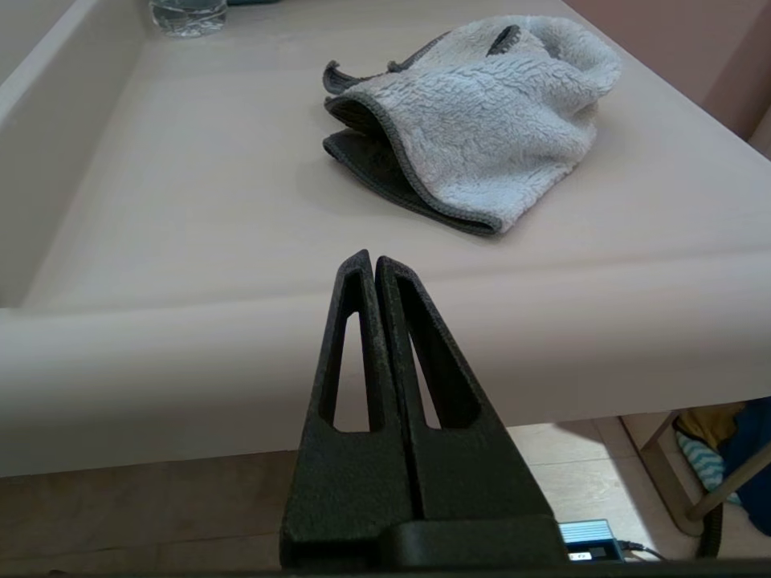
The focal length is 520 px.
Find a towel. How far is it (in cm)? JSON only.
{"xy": [492, 121], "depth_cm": 24.0}
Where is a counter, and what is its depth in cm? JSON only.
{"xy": [210, 176], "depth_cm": 28.8}
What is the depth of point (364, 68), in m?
0.383
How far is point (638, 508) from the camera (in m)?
0.905
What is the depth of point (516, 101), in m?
0.242
